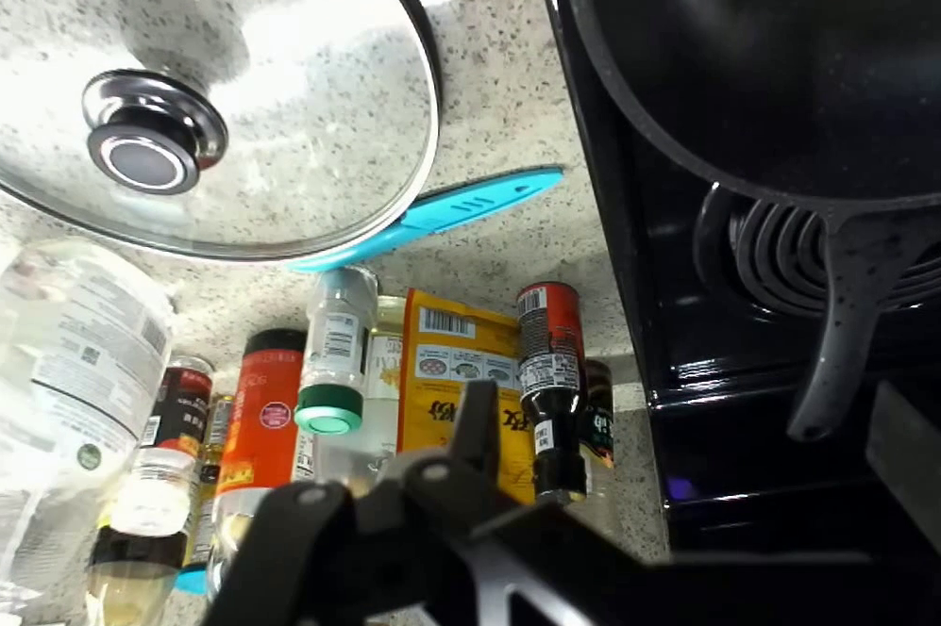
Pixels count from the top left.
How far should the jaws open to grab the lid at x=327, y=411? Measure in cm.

about 3.9 centimeters

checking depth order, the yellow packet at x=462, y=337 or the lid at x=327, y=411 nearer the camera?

the lid

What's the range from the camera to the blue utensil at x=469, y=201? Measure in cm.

about 42.7 centimeters

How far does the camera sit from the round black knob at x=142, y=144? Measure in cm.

about 30.9 centimeters

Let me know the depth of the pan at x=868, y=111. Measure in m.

about 0.294 meters

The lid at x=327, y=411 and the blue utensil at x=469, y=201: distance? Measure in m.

about 0.155 meters

